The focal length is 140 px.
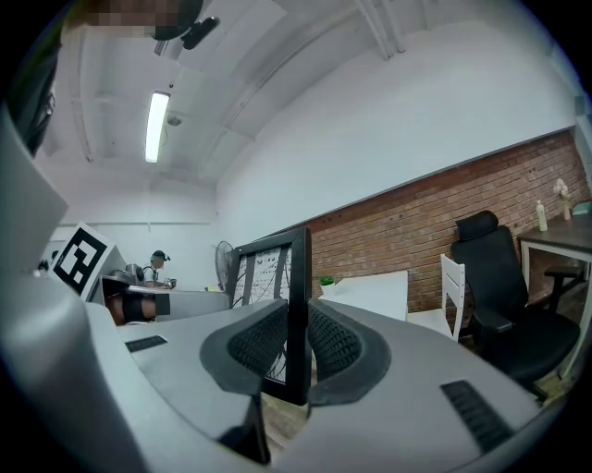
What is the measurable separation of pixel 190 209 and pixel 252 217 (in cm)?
174.1

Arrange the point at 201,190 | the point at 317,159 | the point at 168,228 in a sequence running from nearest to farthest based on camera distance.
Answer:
the point at 317,159, the point at 168,228, the point at 201,190

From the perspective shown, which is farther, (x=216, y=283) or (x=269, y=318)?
(x=216, y=283)

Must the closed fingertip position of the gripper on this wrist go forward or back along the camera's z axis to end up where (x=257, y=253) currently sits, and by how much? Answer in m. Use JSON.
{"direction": "forward", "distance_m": 0.039}

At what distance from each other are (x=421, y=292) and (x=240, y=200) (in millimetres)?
2665

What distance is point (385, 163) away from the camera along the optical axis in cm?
94.4

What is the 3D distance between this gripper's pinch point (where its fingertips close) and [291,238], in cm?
5.4

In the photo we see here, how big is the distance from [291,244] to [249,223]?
214.4 centimetres

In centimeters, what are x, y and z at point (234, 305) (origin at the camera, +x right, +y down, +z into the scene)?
(-6.8, 7.9, 13.5)

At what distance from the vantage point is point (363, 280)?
3.627 ft

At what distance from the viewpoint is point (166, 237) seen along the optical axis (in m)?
2.14

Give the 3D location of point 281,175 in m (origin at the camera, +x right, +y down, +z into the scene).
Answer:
(-0.193, -0.716, 1.654)

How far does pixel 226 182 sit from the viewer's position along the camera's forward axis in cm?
268.9

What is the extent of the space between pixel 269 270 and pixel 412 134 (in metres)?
1.38

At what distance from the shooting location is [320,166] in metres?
1.31

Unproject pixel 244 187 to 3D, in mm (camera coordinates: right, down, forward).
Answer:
(-879, -768, 2203)

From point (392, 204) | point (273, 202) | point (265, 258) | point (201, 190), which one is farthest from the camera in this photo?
point (201, 190)

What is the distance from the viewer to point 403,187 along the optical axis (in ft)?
3.20

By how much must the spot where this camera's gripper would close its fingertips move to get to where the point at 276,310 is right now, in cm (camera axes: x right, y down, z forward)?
(-0.8, 0.3, -1.3)

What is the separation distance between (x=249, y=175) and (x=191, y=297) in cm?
233.7

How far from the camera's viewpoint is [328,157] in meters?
1.25

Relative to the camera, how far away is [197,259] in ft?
8.27

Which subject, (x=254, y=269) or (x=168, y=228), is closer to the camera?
(x=254, y=269)

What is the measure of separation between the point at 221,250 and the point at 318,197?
3.984 ft

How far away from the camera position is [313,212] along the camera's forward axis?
1405mm

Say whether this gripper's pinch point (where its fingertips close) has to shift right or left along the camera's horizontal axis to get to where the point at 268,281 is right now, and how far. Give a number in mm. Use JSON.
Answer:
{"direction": "left", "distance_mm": 20}

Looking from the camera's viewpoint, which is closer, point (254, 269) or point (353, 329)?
point (353, 329)
